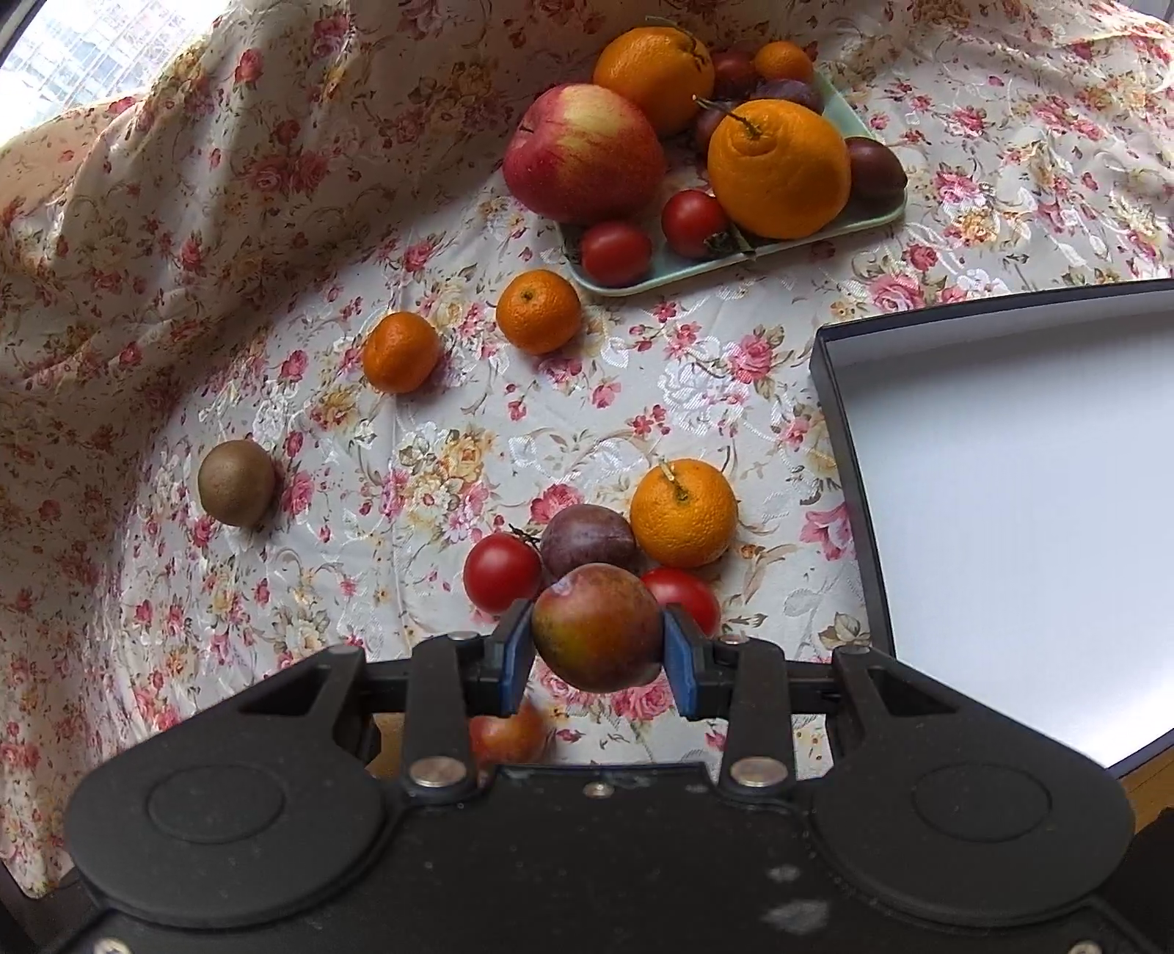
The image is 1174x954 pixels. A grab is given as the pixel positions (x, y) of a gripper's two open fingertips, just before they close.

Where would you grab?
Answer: [[238, 545], [264, 429]]

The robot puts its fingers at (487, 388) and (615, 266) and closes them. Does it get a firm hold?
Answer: No

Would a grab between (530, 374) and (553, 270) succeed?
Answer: Yes

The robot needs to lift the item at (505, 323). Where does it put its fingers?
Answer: [[479, 312], [610, 352]]

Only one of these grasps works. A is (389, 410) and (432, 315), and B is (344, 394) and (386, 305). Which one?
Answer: A

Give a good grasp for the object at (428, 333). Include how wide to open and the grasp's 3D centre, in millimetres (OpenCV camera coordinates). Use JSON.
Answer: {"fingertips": [[354, 354], [473, 368]], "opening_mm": 84, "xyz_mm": [-104, -65, 276]}

